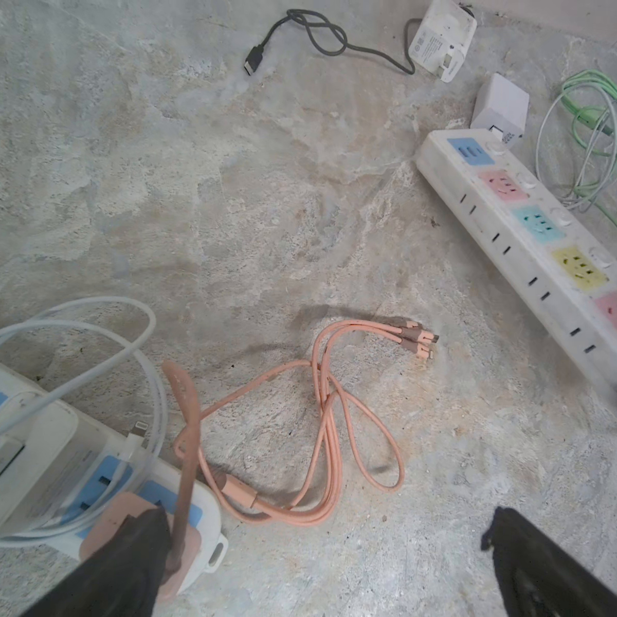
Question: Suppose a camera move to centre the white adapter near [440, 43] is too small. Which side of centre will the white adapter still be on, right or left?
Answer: right

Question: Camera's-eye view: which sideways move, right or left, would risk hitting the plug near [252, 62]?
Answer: left

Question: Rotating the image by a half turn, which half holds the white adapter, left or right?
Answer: left

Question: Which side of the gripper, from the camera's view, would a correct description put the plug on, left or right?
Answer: left

